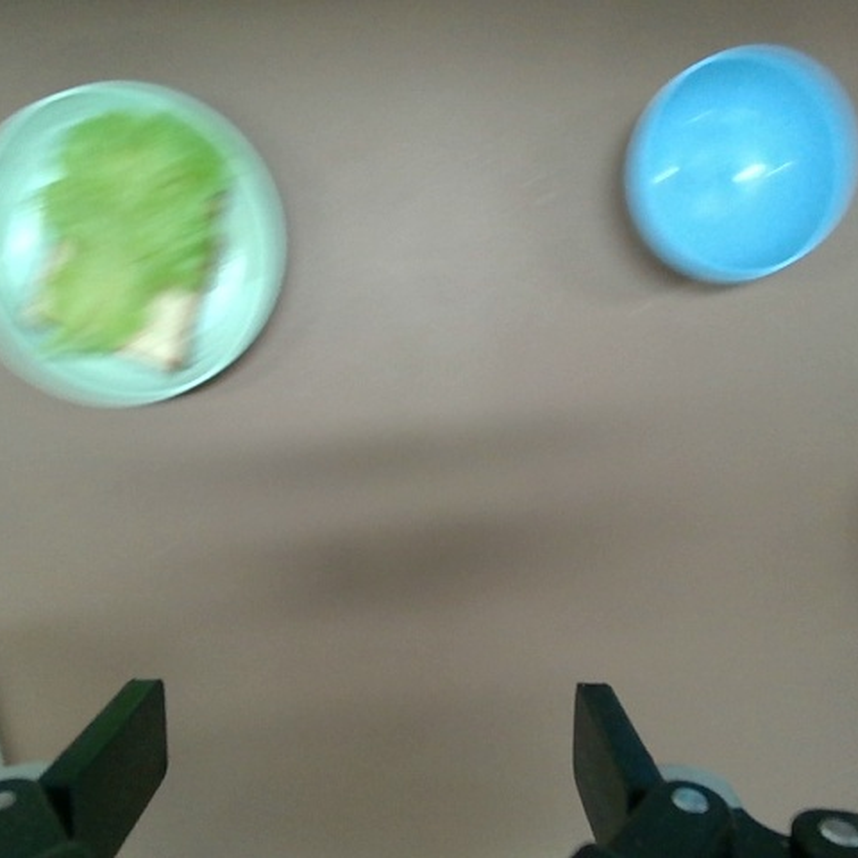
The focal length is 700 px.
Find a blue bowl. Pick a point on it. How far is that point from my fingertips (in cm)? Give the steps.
Where the fingertips would meet: at (373, 698), depth ≈ 16.4 cm
Blue bowl: at (742, 159), depth ≈ 46.1 cm
Ahead = object depth − fingertip depth = 46.1 − 16.4 = 29.7 cm
Right of the fingertips ≈ 22.9 cm
Down from the fingertips ≈ -24.8 cm
Straight-line distance = √(ahead² + right² + down²) = √(29.7² + 22.9² + (-24.8)²) = 45.0 cm
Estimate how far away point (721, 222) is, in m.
0.466
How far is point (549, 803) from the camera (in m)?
0.531
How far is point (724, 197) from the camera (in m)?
0.466
